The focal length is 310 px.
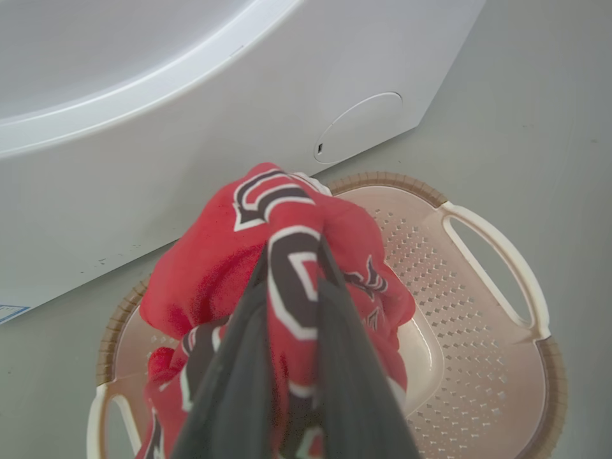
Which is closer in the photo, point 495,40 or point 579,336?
point 579,336

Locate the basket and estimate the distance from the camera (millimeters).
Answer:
(495, 357), 284 millimeters

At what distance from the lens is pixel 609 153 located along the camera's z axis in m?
0.430

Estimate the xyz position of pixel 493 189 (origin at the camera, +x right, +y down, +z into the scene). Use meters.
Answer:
(0.254, -0.055, 0.427)

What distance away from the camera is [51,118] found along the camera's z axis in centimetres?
19.2

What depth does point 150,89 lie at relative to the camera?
203 mm

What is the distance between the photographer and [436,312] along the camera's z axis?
1.139 ft

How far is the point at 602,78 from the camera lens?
0.469m

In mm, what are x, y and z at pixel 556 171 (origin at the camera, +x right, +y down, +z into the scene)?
(346, -80, 428)

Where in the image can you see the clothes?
(291, 268)

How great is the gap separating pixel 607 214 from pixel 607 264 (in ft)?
0.229

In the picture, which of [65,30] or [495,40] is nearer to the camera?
[65,30]

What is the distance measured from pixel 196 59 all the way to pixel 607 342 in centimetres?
50.8

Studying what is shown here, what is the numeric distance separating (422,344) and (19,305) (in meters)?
0.473

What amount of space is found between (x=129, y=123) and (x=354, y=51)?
6.79 inches

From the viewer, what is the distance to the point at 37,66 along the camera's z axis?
0.550 ft

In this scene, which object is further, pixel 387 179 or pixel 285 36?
pixel 387 179

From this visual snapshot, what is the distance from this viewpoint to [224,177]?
312 mm

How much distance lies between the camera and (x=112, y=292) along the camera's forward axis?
404 millimetres
